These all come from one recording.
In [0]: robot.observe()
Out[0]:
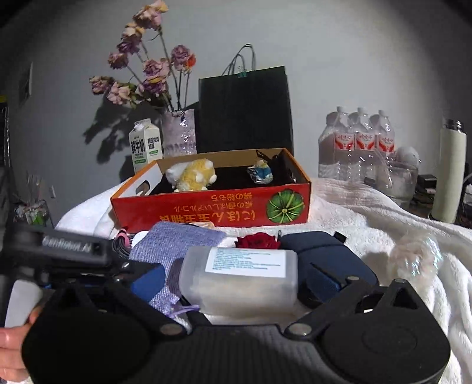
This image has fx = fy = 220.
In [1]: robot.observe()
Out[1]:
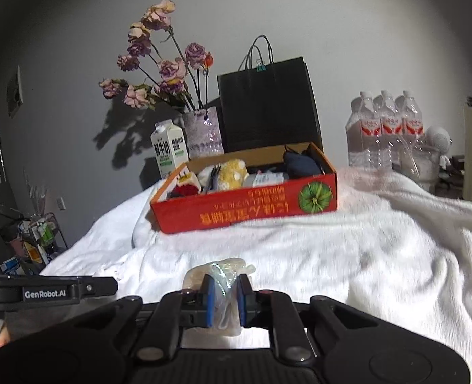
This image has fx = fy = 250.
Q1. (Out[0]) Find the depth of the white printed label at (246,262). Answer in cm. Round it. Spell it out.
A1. fifteen centimetres

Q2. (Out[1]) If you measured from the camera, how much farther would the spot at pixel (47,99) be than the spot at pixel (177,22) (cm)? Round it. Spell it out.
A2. forty-one centimetres

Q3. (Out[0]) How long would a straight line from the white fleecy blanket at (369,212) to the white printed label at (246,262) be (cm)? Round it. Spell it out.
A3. twenty-three centimetres

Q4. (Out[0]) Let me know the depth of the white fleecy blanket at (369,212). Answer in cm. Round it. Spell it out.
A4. twenty-eight centimetres

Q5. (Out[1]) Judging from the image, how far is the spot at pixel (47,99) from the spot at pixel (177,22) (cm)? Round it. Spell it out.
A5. one hundred one centimetres

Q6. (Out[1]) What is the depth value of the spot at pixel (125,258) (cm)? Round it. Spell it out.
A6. thirty-three centimetres

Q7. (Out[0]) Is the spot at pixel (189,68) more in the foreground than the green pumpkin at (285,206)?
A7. no

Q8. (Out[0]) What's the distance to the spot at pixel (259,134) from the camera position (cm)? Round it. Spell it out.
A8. fifty-two centimetres

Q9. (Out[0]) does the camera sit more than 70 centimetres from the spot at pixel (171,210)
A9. no

